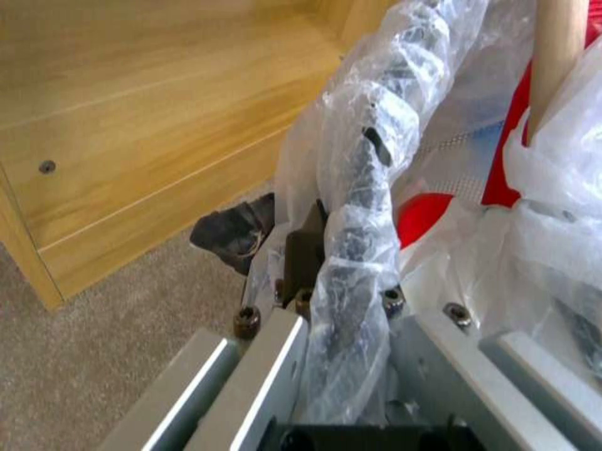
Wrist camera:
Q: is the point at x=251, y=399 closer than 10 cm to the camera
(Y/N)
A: Y
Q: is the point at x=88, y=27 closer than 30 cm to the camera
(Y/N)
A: N
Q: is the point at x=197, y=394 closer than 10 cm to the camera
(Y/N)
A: Y
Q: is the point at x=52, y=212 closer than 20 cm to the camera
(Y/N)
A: N
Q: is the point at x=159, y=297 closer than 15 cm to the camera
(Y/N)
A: N
